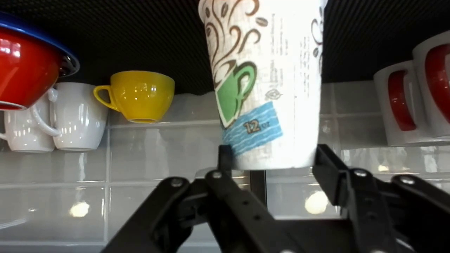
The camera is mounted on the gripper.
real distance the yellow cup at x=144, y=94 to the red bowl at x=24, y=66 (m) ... 0.15
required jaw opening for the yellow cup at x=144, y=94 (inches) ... 3
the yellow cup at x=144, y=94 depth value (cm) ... 36
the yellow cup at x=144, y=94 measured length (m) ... 0.11
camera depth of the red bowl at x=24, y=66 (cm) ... 22
